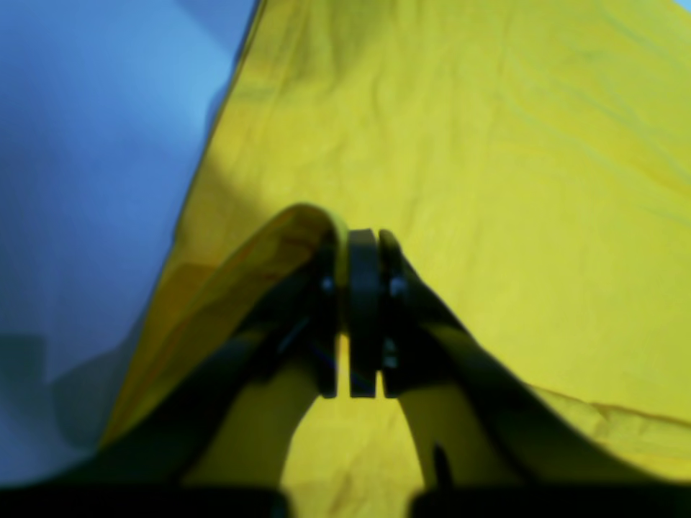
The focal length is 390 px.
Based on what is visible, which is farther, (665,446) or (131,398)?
(665,446)

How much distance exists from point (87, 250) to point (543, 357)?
0.244 meters

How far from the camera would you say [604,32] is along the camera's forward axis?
0.963ft

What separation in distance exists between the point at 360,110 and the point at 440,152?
0.171 ft

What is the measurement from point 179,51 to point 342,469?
0.682 feet

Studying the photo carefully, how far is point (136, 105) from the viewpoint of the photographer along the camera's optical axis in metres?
0.173

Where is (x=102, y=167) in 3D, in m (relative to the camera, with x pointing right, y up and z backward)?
(-0.102, 0.038, -0.166)

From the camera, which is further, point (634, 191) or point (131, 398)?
point (634, 191)

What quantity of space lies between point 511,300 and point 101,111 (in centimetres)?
22.9

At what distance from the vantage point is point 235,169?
184 millimetres

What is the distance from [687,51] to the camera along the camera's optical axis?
33.4 centimetres

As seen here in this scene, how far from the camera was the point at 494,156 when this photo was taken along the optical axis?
0.240m

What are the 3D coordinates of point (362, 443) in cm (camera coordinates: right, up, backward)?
(0.8, -8.9, -18.7)

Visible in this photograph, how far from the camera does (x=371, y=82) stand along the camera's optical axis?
0.707 feet

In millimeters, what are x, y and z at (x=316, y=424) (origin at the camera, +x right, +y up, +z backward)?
(-13, -77, -181)

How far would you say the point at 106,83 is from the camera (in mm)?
170

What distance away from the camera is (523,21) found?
0.864 feet

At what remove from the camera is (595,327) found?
9.84 inches

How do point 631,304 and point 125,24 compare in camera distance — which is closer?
point 125,24

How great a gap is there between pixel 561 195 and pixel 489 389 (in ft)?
0.775

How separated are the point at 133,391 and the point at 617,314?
0.288 meters
